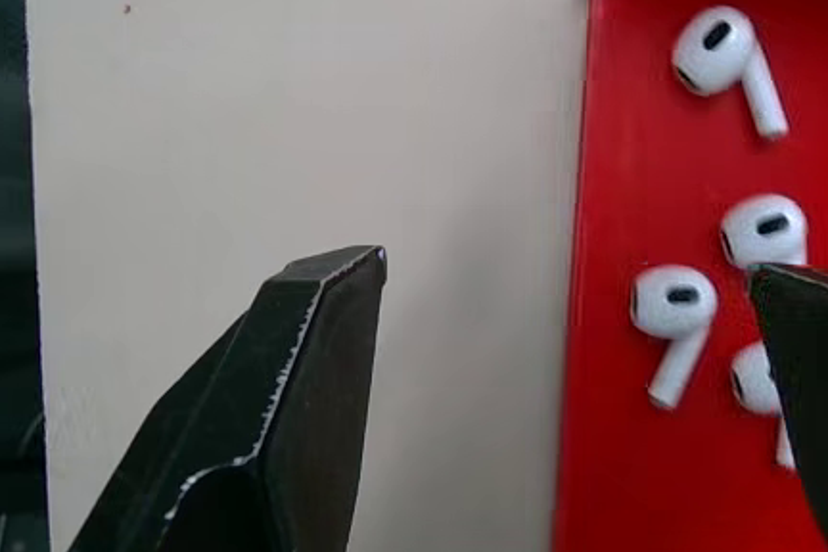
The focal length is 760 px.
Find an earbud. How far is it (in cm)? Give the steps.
Location: (719, 52)
Opposite edges: (694, 93), (767, 63)
Apparent size = √((767 − 694)² + (93 − 63)²) = 79 px
Real size ≈ 1.7 cm
Distance = focal length × real size / apparent size = 760 × 1.7 / 79 = 16.4 cm
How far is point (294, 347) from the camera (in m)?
0.07
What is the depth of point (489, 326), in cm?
16.5
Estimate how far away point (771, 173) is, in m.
0.17
